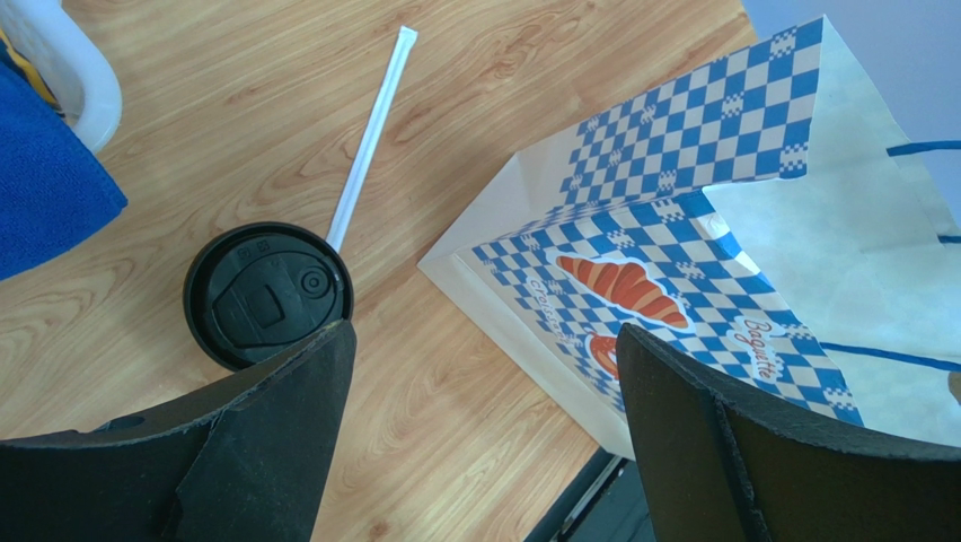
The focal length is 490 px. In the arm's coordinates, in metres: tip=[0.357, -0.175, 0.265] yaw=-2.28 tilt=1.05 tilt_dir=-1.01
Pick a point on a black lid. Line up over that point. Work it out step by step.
Black lid: at (269, 288)
Where the gripper would land: (334, 328)
Gap right in the picture: about -0.054 m
Gap up in the picture: about 0.022 m
Picture right, in the arm's axes = (cos(yaw), sin(yaw)) = (cos(-2.28), sin(-2.28)) = (-0.651, -0.759)
Picture up, in the arm's axes = (-sin(yaw), cos(yaw)) = (0.759, -0.651)
Move = gap right * picture right + gap up * picture up = -0.054 * (-0.651, -0.759) + 0.022 * (0.759, -0.651) = (0.052, 0.027) m
Target = tip + move = (0.357, -0.175) + (0.052, 0.027) = (0.409, -0.148) m
Length of the move = sqrt(0.052^2 + 0.027^2) = 0.059 m
Lined up before the move (within 0.02 m)? 0.059 >= 0.02, so no
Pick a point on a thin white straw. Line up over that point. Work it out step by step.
Thin white straw: at (408, 36)
Where the gripper would land: (334, 328)
Gap right in the picture: about 0.050 m
Gap up in the picture: about 0.252 m
Picture right, in the arm's axes = (cos(yaw), sin(yaw)) = (cos(-2.28), sin(-2.28)) = (-0.651, -0.759)
Picture up, in the arm's axes = (-sin(yaw), cos(yaw)) = (0.759, -0.651)
Move = gap right * picture right + gap up * picture up = 0.050 * (-0.651, -0.759) + 0.252 * (0.759, -0.651) = (0.159, -0.202) m
Target = tip + move = (0.357, -0.175) + (0.159, -0.202) = (0.516, -0.377) m
Length of the move = sqrt(0.159^2 + (-0.202)^2) = 0.257 m
Lined up before the move (within 0.02 m)? 0.257 >= 0.02, so no
